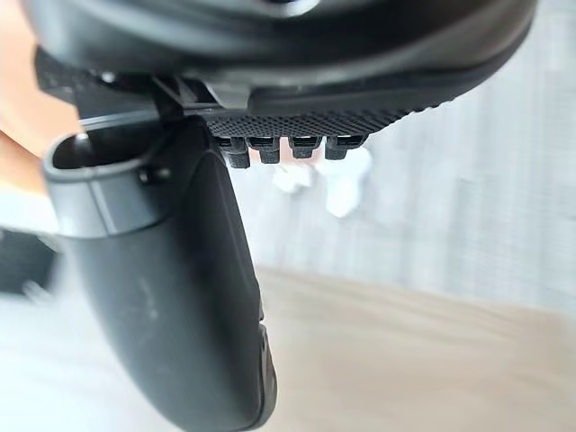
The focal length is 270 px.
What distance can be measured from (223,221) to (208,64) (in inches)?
1.31

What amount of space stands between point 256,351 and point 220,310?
0.027m

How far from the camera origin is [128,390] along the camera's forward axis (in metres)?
0.181

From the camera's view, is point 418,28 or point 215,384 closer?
point 418,28

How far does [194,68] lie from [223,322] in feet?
0.182

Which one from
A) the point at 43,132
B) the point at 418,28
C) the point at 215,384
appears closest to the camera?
the point at 418,28

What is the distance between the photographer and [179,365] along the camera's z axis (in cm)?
6.2

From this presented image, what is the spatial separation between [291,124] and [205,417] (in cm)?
8.2

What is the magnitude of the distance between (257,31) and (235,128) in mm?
38

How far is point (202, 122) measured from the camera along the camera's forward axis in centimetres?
6.3

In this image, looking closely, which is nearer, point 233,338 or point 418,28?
point 418,28

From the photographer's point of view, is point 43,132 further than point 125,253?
Yes

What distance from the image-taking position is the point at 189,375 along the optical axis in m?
0.064

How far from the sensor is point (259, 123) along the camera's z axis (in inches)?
3.05

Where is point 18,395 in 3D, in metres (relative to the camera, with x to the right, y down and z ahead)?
(-0.175, 0.113, 0.165)

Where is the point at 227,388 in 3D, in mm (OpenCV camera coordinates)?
(-17, 44, 69)

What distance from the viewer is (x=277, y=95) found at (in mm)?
58

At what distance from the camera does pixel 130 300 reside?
5.4 centimetres

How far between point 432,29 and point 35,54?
0.072 meters

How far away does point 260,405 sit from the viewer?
8.6 centimetres

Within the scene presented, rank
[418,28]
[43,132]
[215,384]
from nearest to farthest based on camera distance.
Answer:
[418,28] < [215,384] < [43,132]

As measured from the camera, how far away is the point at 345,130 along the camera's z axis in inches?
3.33

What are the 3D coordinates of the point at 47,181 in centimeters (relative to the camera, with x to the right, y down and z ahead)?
(-4.0, -0.6, 4.4)
